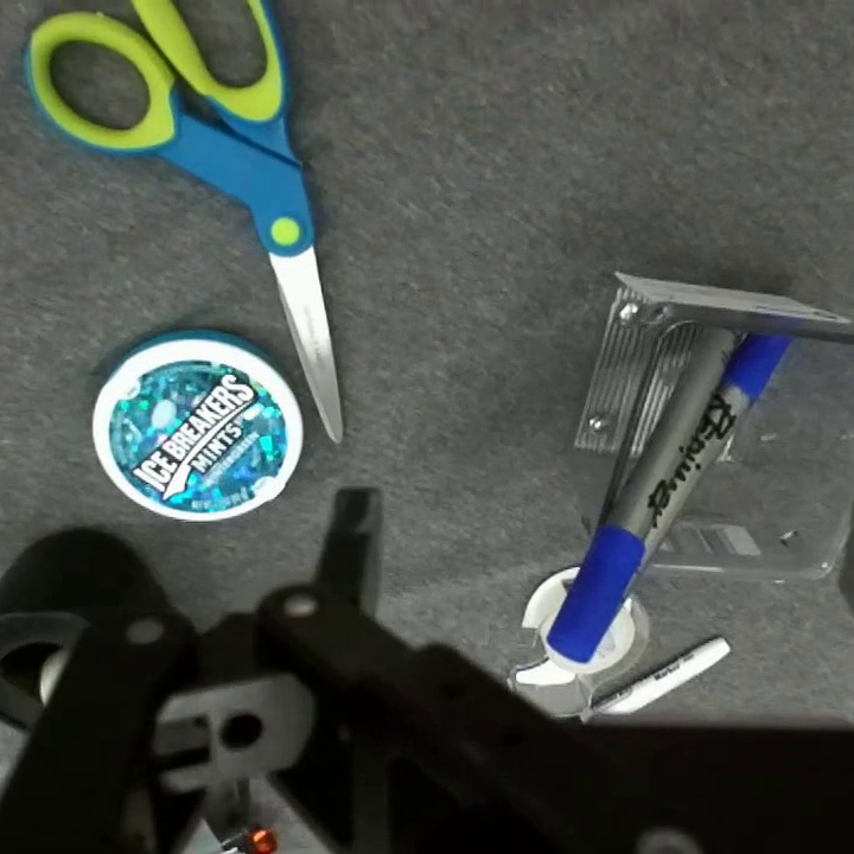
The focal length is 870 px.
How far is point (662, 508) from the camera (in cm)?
30.3
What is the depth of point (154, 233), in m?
0.312
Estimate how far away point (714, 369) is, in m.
0.327
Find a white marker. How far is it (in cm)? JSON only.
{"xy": [626, 701], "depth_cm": 45.7}
